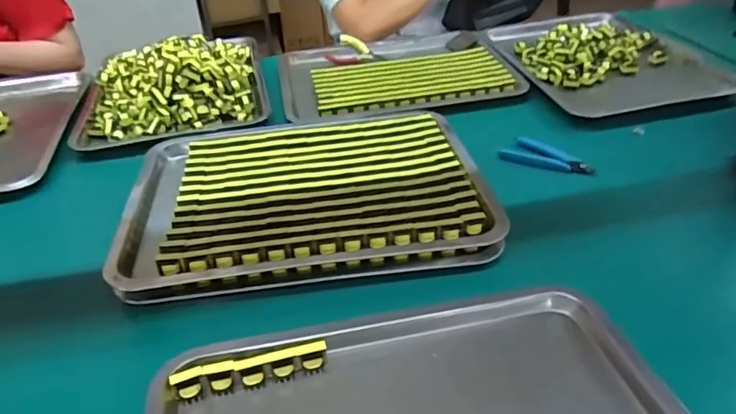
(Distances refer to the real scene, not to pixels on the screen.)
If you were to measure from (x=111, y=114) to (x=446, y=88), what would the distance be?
0.52 meters

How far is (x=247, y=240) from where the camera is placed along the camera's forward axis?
0.52 m

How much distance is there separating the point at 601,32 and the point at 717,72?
195 millimetres

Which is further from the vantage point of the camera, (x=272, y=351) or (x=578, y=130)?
(x=578, y=130)

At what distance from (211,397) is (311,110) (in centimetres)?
51.0

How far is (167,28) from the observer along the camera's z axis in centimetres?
258.6

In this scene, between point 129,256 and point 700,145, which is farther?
point 700,145

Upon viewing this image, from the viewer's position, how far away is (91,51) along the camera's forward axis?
2488 millimetres

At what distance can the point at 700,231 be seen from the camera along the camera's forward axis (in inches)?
27.54

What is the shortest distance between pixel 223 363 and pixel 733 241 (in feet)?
2.16

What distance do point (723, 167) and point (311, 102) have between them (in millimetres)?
579

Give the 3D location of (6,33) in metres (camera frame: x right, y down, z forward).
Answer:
(-0.716, -0.344, 1.045)

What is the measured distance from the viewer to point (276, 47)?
9.172ft

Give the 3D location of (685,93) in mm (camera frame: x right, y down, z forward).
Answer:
(496, -178, 824)

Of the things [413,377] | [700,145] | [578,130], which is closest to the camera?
[413,377]

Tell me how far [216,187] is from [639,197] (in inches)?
21.35

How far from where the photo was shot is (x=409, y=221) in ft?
1.73

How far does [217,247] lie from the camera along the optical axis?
0.50 meters

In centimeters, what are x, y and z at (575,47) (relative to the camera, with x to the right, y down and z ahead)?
(35.7, -27.4, 90.6)

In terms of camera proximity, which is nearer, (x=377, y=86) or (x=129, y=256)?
(x=129, y=256)

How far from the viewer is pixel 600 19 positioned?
1061 mm

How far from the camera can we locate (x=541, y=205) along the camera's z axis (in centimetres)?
72.7

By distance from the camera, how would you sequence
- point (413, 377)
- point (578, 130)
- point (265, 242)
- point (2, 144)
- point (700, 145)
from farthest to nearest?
1. point (2, 144)
2. point (578, 130)
3. point (700, 145)
4. point (265, 242)
5. point (413, 377)
